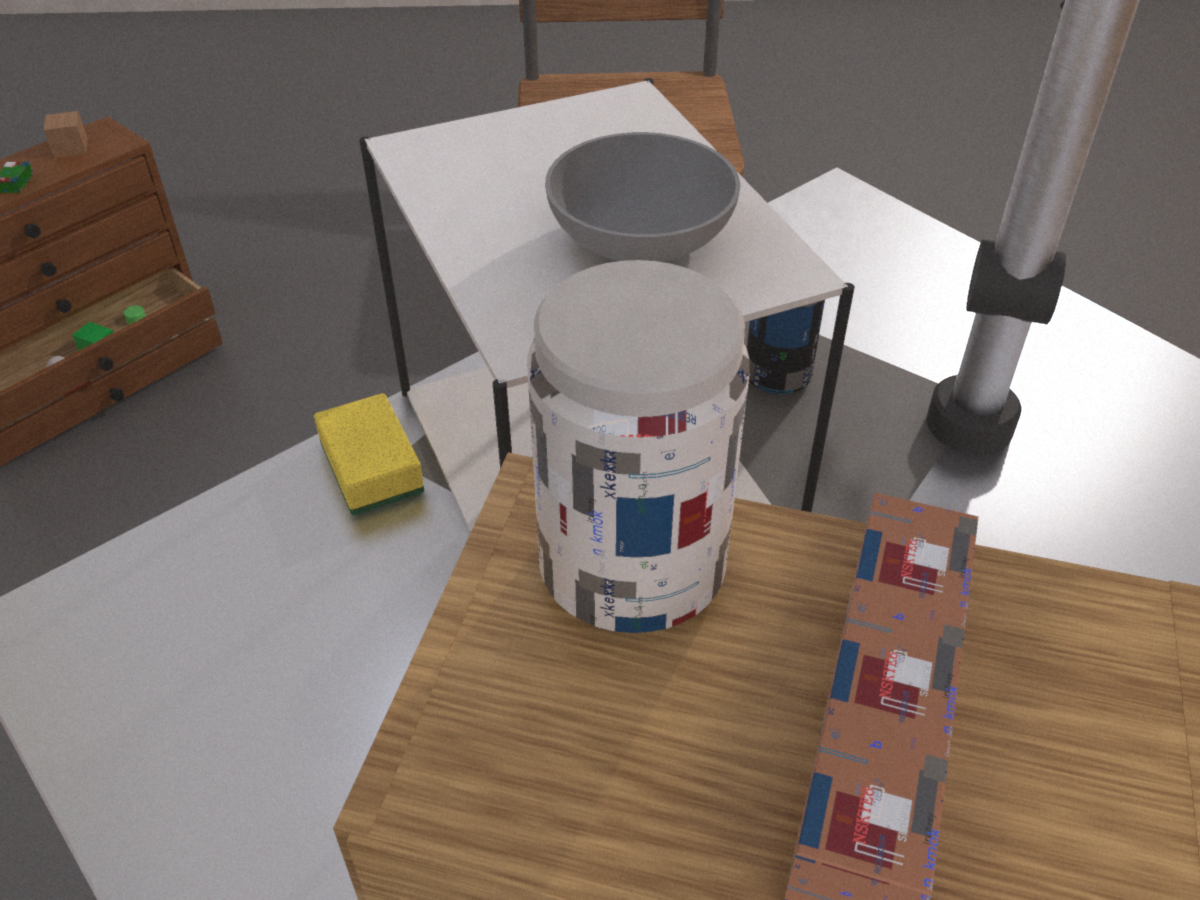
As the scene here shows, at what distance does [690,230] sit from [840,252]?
54.2cm

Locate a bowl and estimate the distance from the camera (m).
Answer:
[642, 195], 0.788 m

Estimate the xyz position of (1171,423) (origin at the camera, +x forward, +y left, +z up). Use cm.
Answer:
(100.9, -50.8, 2.4)

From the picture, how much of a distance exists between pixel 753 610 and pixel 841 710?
0.09 metres

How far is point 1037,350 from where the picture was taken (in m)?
1.08

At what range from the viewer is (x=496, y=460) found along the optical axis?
3.183 ft

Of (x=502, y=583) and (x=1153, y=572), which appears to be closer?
(x=502, y=583)

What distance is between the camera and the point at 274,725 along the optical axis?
0.79 meters

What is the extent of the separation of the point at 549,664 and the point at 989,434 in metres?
0.60

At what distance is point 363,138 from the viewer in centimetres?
85.8

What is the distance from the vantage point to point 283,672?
2.707 ft

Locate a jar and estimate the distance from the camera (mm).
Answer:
[636, 441], 410 mm

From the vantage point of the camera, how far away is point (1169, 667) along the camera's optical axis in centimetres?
48.5

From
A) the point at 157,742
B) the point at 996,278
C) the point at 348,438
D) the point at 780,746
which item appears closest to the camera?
the point at 780,746

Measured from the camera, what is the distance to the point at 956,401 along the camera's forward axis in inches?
38.36

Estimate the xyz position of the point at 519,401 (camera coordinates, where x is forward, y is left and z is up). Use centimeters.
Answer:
(102.3, 7.2, 4.4)

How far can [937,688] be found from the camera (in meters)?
0.43

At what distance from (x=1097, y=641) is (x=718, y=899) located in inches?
8.16

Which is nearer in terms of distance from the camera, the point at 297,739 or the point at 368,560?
the point at 297,739
